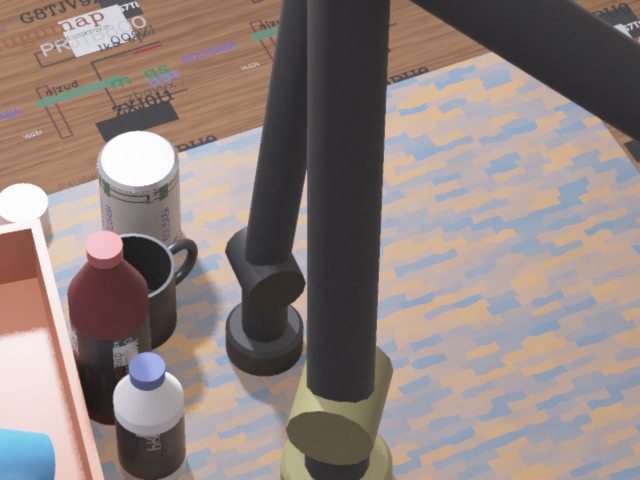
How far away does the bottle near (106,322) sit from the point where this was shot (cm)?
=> It's about 187 centimeters away.
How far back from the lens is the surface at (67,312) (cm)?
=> It's 206 centimeters away.
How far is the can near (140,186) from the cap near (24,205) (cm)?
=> I get 15 centimeters.
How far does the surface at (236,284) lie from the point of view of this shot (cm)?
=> Close to 209 centimeters.
